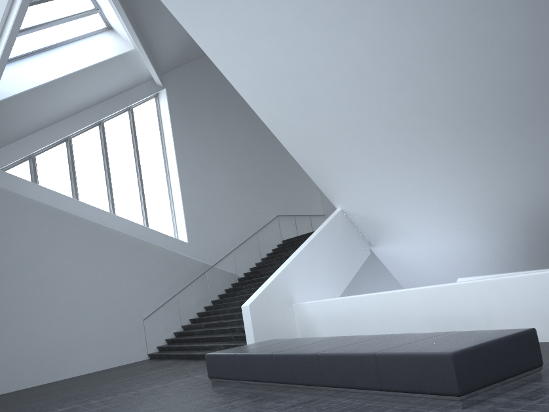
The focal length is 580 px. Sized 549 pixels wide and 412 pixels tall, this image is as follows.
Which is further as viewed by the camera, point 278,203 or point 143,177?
point 278,203

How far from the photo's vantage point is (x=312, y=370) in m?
7.77

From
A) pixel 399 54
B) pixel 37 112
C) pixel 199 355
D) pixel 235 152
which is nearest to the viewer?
pixel 399 54

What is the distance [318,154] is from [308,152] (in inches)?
14.8

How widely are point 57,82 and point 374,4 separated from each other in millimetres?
10410

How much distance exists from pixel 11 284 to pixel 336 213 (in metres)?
9.56

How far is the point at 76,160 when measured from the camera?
62.9 feet

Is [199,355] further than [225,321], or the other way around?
[225,321]

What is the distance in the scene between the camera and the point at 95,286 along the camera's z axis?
18.0 m

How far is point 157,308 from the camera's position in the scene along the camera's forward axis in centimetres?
1944

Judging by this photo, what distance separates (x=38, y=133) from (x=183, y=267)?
21.3 ft

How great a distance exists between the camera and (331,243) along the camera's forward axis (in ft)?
56.9

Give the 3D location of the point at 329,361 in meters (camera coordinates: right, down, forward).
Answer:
(0.71, 2.00, 7.44)

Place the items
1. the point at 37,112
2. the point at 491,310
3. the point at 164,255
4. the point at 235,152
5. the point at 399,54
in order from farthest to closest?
the point at 235,152
the point at 164,255
the point at 37,112
the point at 399,54
the point at 491,310

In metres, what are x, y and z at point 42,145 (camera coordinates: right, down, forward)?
(-6.96, -1.83, 17.74)

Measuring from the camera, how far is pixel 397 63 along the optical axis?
1072 centimetres

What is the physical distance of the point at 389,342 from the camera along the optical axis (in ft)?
24.6

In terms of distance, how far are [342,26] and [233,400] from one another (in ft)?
22.2

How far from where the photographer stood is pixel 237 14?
12211 mm

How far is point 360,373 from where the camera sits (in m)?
6.95

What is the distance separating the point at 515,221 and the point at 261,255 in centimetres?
1228

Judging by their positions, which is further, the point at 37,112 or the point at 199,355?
the point at 37,112

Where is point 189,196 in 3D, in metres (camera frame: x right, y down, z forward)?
(-3.15, -0.34, 21.58)
